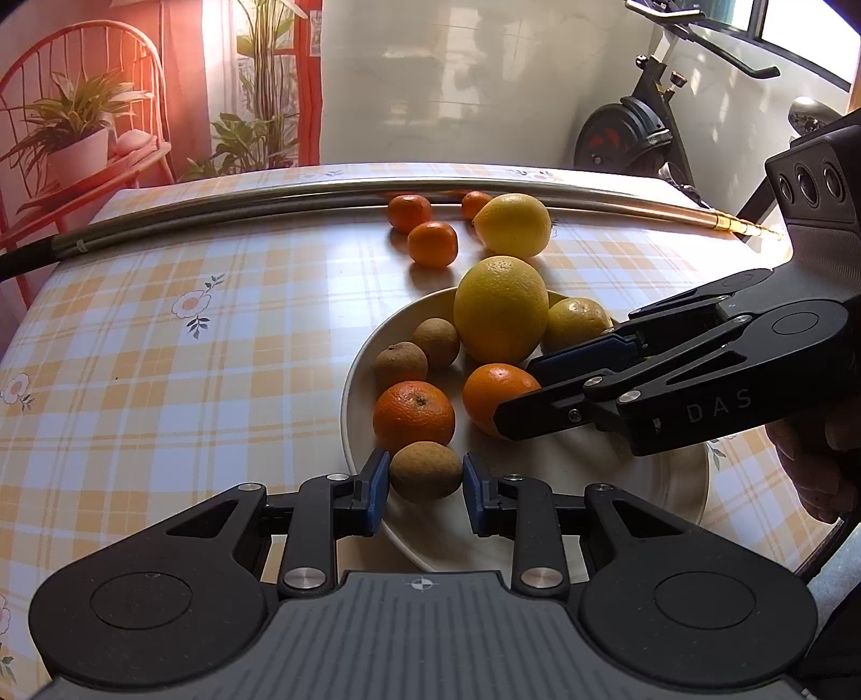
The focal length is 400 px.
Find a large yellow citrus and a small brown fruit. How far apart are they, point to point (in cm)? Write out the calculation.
Large yellow citrus: pixel (500, 300), depth ≈ 20.3 cm
Small brown fruit: pixel (425, 470), depth ≈ 14.3 cm
Offset in the image plane ≈ 8.1 cm
Depth offset = 20.3 - 14.3 = 6.0 cm
Distance = sqrt(offset in the image plane^2 + depth offset^2) = sqrt(8.1^2 + 6.0^2) = 10.1 cm
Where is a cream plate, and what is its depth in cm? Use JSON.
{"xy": [435, 536], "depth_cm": 15.8}
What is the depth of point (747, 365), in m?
0.083
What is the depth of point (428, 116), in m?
1.253
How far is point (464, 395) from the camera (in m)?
0.185
